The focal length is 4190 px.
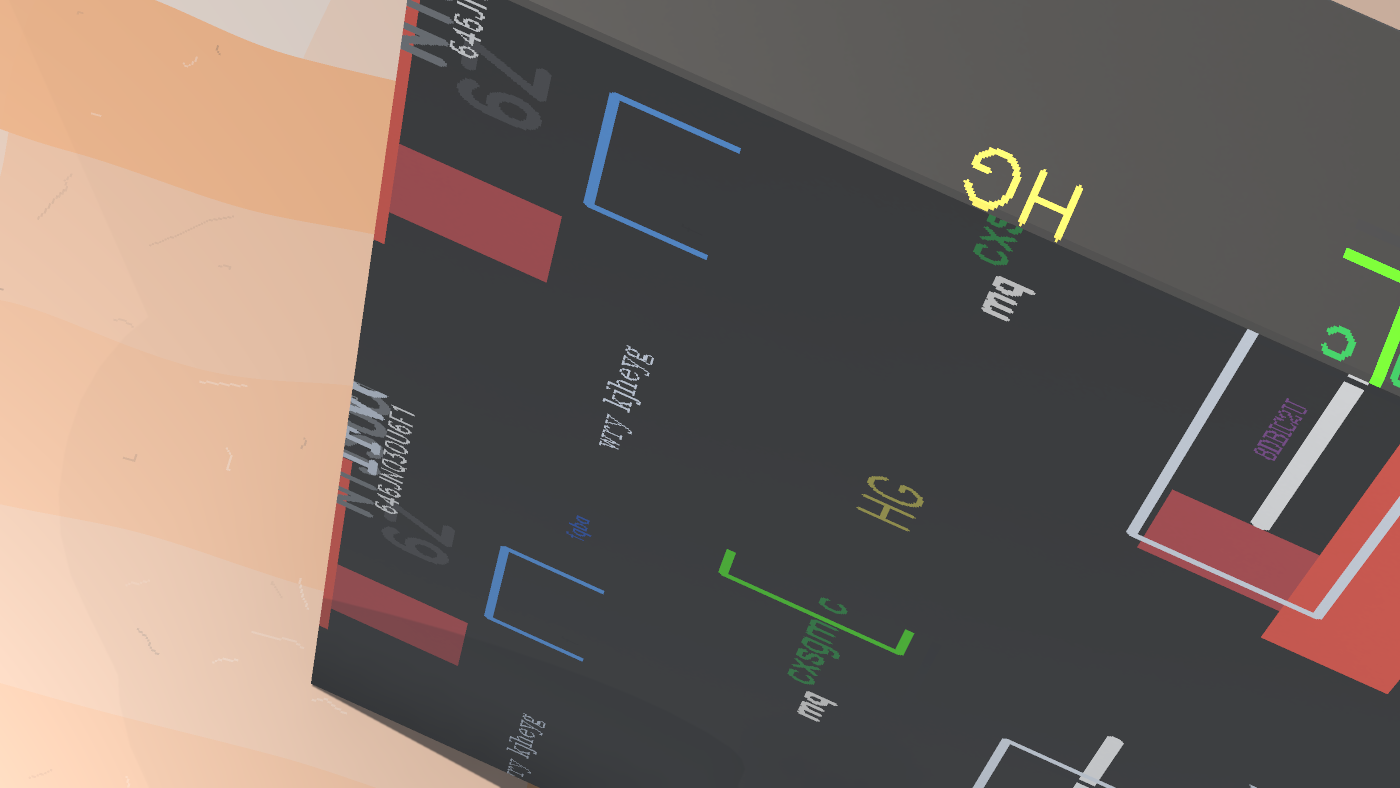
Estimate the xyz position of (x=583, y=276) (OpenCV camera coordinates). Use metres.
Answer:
(-0.017, -0.017, 0.619)

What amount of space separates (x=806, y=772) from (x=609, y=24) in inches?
8.95

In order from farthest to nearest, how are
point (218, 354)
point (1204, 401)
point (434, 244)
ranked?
point (218, 354) → point (434, 244) → point (1204, 401)

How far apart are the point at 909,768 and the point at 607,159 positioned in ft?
0.594

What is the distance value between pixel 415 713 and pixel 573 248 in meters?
0.214

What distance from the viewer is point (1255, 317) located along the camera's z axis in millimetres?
553

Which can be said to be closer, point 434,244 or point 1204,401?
point 1204,401

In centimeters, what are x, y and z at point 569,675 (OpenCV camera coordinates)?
(-2.4, 5.1, 75.7)

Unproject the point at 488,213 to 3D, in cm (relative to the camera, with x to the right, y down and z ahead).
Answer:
(-3.1, -2.6, 61.4)

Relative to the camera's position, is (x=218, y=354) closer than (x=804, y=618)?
No

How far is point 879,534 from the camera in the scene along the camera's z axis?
25.73 inches

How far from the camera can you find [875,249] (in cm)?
57.6

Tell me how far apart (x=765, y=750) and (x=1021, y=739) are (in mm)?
66

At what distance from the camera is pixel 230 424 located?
2.747 ft

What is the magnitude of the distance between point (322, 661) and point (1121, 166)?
0.287 metres

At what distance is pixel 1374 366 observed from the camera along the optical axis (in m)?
0.553

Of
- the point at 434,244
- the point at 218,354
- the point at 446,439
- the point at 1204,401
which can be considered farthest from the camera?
the point at 218,354

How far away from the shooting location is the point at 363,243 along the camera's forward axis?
2.813 feet

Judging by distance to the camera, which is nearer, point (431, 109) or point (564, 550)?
point (431, 109)

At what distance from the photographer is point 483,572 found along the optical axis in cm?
73.2

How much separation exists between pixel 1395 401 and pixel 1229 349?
0.023m

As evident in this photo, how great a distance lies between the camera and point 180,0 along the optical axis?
874 millimetres

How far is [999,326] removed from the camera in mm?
581
